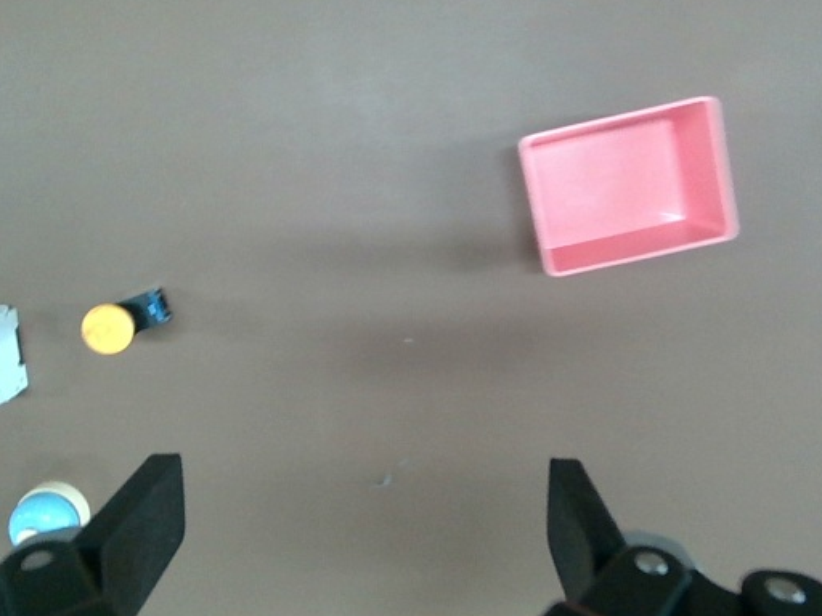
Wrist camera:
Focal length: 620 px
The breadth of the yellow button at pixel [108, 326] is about 1.6 in.
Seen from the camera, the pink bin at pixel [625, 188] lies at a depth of 20.7 in.
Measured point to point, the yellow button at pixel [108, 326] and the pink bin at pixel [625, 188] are 17.0 in apart.
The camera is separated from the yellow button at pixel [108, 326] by 18.6 in.
